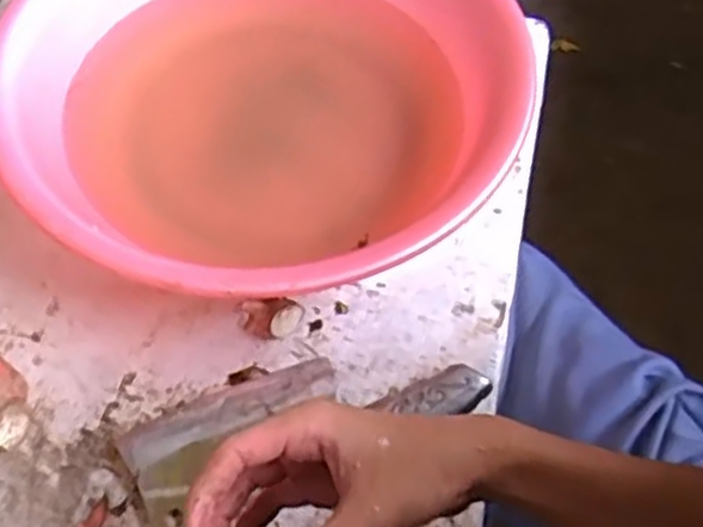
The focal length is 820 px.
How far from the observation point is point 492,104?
0.647 m

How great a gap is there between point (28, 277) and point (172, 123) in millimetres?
170

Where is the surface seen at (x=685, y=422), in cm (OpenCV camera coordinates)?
(24.9, 11.6, 62.2)

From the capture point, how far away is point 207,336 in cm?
63.2

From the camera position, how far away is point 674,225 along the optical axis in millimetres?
1457

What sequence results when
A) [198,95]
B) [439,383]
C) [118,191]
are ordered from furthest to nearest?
[198,95] → [118,191] → [439,383]

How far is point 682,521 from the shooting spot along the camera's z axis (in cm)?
41.0

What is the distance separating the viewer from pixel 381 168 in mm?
688

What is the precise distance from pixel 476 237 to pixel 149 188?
26.8 cm

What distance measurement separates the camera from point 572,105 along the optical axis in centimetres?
155.5

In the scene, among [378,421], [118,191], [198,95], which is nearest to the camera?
[378,421]

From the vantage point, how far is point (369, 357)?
62.2 centimetres

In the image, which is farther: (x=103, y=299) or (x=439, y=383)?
(x=103, y=299)

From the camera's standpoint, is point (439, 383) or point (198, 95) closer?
point (439, 383)

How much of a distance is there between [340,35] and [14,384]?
1.303 ft

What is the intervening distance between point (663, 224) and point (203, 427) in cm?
110.8

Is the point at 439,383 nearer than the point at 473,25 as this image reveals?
Yes

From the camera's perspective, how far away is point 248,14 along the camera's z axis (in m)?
0.745

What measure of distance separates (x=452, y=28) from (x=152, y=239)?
1.021 ft

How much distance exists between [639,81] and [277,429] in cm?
138.4

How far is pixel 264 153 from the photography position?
70.3 cm

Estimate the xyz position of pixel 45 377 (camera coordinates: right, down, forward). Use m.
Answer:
(-0.222, 0.080, 0.618)

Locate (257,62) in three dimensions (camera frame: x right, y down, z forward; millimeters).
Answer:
(-86, -185, 737)
